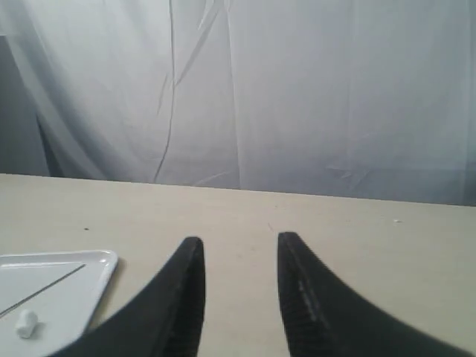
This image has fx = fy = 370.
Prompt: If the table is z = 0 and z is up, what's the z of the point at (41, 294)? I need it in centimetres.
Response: About 0.0 centimetres

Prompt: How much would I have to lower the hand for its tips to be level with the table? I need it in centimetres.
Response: About 22.7 centimetres

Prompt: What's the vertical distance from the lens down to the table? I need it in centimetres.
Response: About 29.8 centimetres

